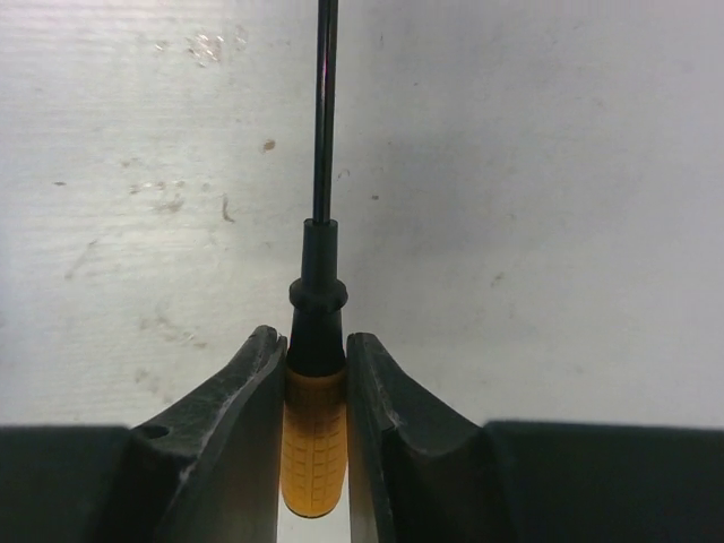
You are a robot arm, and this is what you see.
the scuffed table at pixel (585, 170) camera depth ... 0.19 m
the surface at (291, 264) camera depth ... 0.18 m
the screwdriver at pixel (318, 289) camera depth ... 0.12 m
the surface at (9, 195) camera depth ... 0.15 m
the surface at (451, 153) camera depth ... 0.17 m
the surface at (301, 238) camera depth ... 0.18 m
